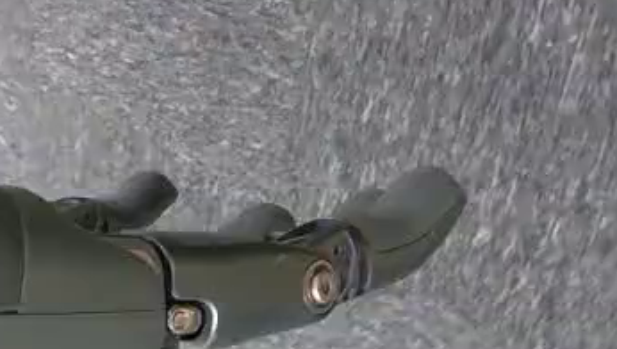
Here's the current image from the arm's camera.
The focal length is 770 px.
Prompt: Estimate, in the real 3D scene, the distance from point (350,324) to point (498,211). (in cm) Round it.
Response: 20 centimetres

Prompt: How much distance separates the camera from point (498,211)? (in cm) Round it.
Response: 65 centimetres

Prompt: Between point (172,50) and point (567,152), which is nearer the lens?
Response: point (567,152)

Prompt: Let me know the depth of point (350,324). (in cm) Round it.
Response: 76 centimetres

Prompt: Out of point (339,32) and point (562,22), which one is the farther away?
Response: point (339,32)

